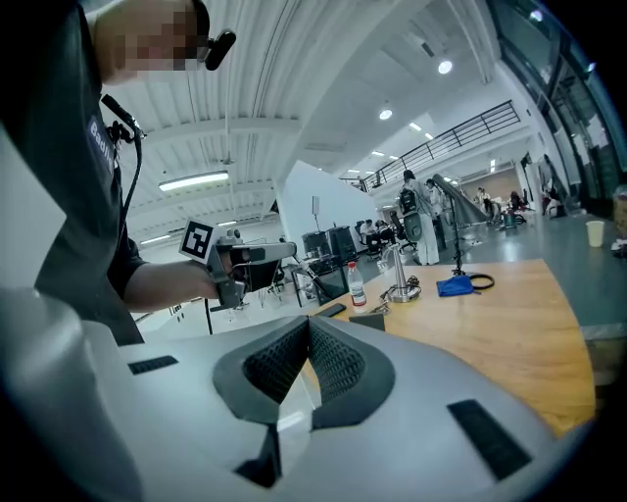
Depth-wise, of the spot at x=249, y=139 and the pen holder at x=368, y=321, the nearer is the pen holder at x=368, y=321.
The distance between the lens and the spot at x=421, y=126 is 3.53 m.
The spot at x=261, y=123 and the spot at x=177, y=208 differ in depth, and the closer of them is the spot at x=261, y=123.
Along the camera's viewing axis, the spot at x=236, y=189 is 3.13 m out.
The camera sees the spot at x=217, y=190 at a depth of 2.96 m.
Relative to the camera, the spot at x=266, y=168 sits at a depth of 2.88 m.
